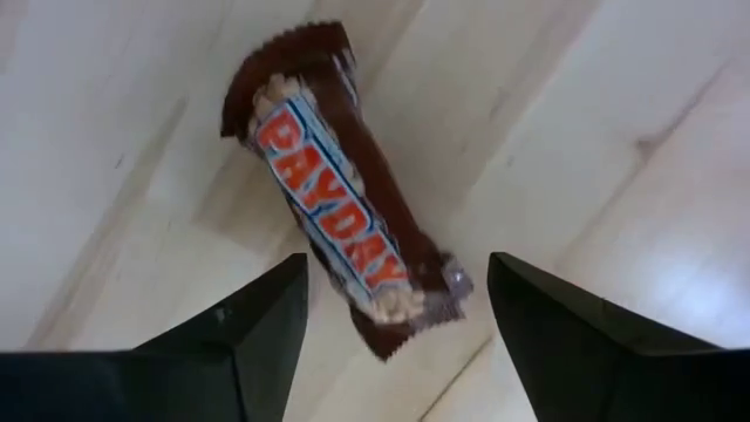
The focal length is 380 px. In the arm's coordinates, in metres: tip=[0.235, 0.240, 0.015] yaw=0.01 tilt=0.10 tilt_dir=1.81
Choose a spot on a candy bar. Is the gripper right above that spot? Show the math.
Candy bar: pixel (340, 229)
Going straight down, the gripper lands at: (409, 274)
Error right in the image ≈ -0.019 m
Error up in the image ≈ 0.014 m
Image right, in the arm's axes = (cos(yaw), sin(yaw)) = (cos(0.01), sin(0.01)) = (1.000, 0.010)
Image up, in the arm's axes = (-sin(yaw), cos(yaw)) = (-0.010, 1.000)
Move = error right * image right + error up * image up = -0.019 * (1.000, 0.010) + 0.014 * (-0.010, 1.000) = (-0.019, 0.014) m
Goal = tip + move = (0.235, 0.240) + (-0.019, 0.014) = (0.216, 0.254) m
Distance to move = sqrt((-0.019)^2 + 0.014^2) = 0.024 m
Lined up (within 0.02 m)? 0.024 >= 0.02, so no
